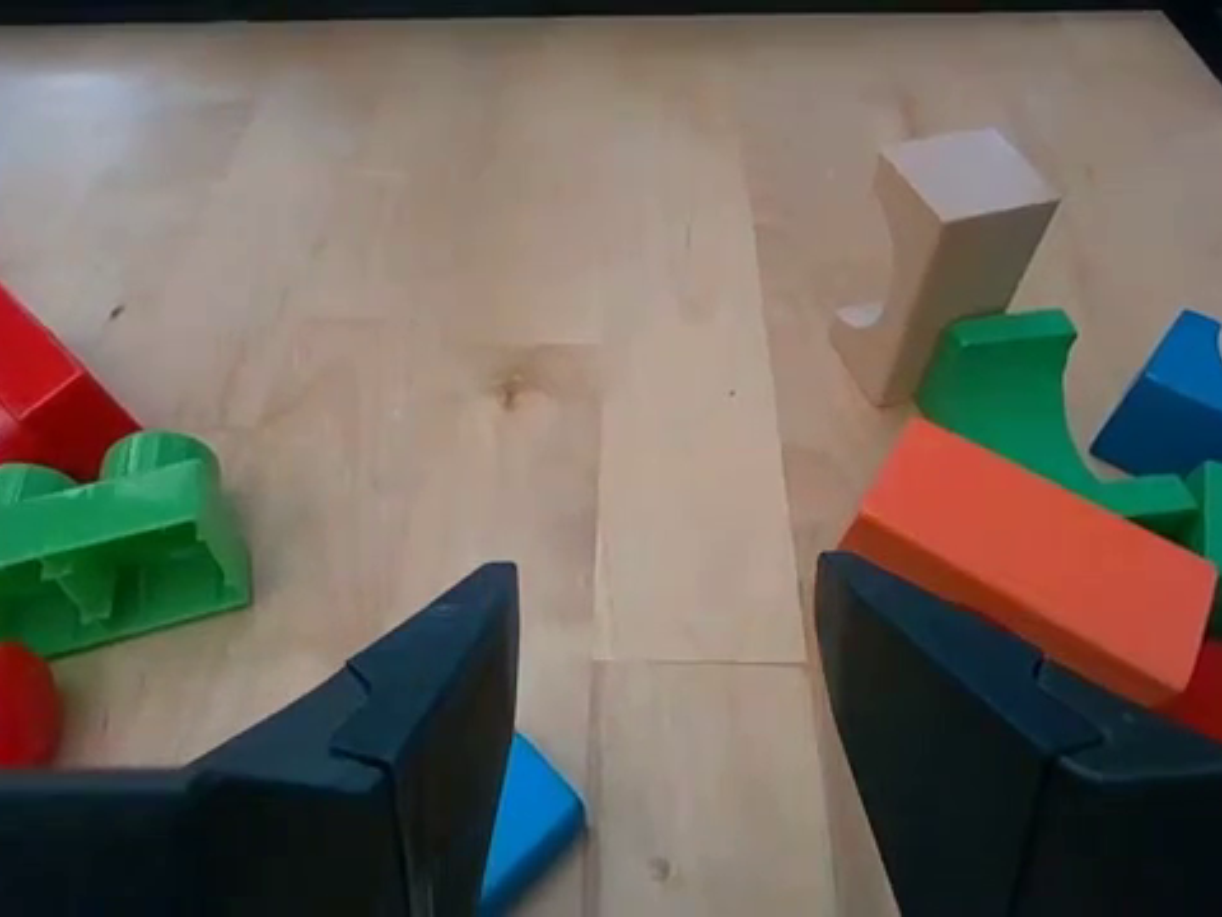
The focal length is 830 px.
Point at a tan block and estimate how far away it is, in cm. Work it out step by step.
Location: (953, 243)
Endpoints: (863, 392), (994, 130)
Size in the image = sqrt((994 - 863)^2 + (392 - 130)^2) = 293 px
True size: about 6.9 cm
Distance from the camera = focal length * true size / size in the image = 830 * 6.9 / 293 = 19.5 cm
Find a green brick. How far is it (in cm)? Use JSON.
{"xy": [62, 541], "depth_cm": 16.7}
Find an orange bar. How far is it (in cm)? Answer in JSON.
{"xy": [1032, 551], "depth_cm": 14.9}
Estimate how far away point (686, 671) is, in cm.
17.8
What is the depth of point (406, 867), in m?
0.063
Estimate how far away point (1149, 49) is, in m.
0.331
